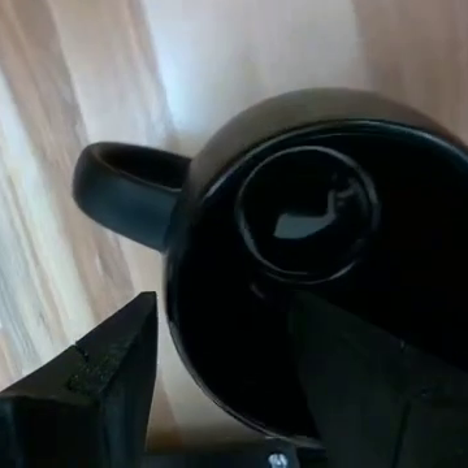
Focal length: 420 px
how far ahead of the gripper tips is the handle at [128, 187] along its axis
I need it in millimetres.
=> 31
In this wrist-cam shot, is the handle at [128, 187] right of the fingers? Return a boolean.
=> false
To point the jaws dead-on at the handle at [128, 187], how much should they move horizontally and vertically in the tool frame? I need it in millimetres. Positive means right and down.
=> (-28, -25)
